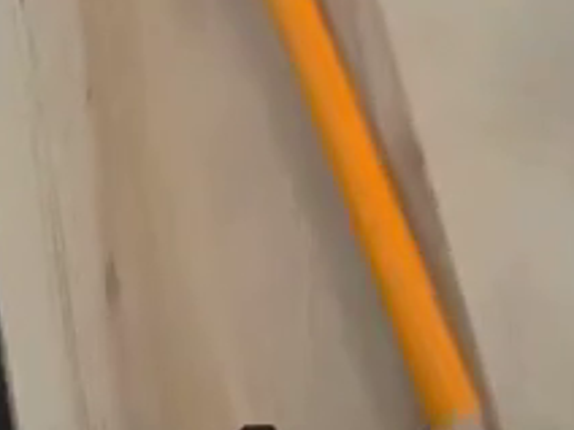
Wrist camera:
From this vantage point, how far off is point (418,309)?
1) 19 centimeters 2) 13 centimeters
Answer: 2
How much extra depth does point (4,407) have over point (499,361)?
1) 5 centimeters 2) 19 centimeters 3) 37 centimeters 4) 10 centimeters
Answer: 1
Judging from the image, how far is point (391,60) from point (499,361)?
1) 11 centimeters 2) 5 centimeters
Answer: 2
What's the camera's distance to point (412,271)?
1) 13 centimeters 2) 28 centimeters 3) 9 centimeters 4) 19 centimeters
Answer: 1
Compute the depth of point (494,290) in camera coordinates.
1) 13 centimeters 2) 7 centimeters
Answer: 1
